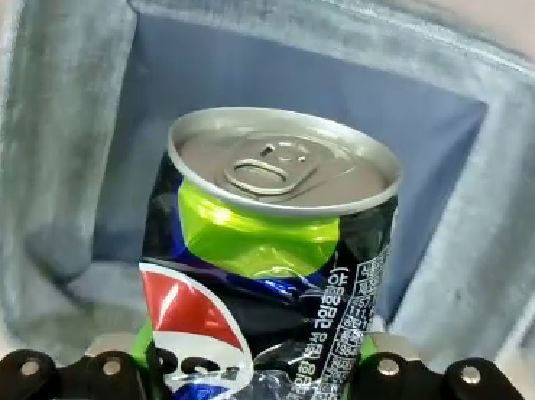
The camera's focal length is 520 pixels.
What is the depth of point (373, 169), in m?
0.11
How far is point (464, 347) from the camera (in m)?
0.30
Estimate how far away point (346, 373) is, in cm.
10.7
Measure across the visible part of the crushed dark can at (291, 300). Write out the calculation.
True size ≈ 4.9 cm
Endpoints: (142, 273), (372, 316)
Size in the image = √((372 − 142)² + (316 − 273)²) = 234 px
